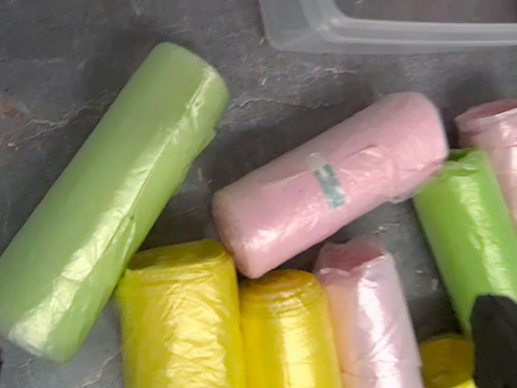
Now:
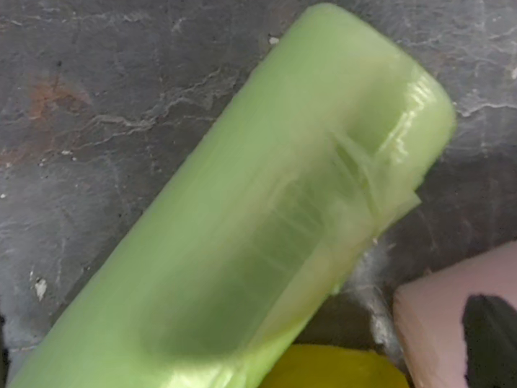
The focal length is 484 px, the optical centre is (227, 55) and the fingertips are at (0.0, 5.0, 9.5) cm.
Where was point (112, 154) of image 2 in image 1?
[41, 143]
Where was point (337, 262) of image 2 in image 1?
[178, 166]
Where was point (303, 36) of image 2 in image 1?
[156, 55]
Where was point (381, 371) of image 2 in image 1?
[207, 242]
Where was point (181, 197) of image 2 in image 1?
[95, 141]
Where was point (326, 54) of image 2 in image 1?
[166, 61]
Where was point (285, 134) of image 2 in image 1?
[148, 103]
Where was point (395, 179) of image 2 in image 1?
[202, 114]
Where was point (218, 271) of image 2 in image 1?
[119, 170]
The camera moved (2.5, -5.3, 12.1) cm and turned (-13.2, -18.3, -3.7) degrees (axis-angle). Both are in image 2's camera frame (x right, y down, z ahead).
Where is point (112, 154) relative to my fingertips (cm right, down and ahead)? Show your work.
In image 1: (41, 143)
Lens distortion: small
With the camera's turn undone = (41, 143) rotated by (13.2, 18.3, 3.7) degrees = (204, 21)
Shift in y = 21 - 154 = -133 px
Pixels from centre = 21 - 55 = -34 px
Depth = (focal length * move down - pixels from centre * move ahead) / shift = (484 * (-5.3) - (-34) * 12.1) / (-133) = (-2565.2 - (-411.4)) / (-133) = -2153.8 / (-133) = 16.2 cm
Right of the camera ~ -3.9 cm
Down from the camera ~ 3.1 cm
Offset = (right, down, depth) - fingertips = (-3.9, 3.1, 16.2) - (0.0, 5.0, 9.5) = (-3.9, -1.9, 6.7) cm
If I closed now, would that point be between the fingertips? no
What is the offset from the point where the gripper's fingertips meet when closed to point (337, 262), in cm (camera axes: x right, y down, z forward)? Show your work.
In image 1: (178, 166)
Lens distortion: small
With the camera's turn undone = (178, 166) rotated by (13.2, 18.3, 3.7) degrees = (331, 54)
Shift in y = 54 - 262 = -208 px
Pixels from centre = 54 - 55 = -1 px
Depth = (focal length * move down - pixels from centre * move ahead) / shift = (484 * (-5.3) - (-1) * 12.1) / (-208) = (-2565.2 - (-12.1)) / (-208) = -2553.1 / (-208) = 12.3 cm
Right of the camera ~ 2.8 cm
Down from the camera ~ 4.9 cm
Offset = (right, down, depth) - fingertips = (2.8, 4.9, 12.3) - (0.0, 5.0, 9.5) = (2.8, -0.1, 2.8) cm
If I closed now, would that point be between the fingertips? no
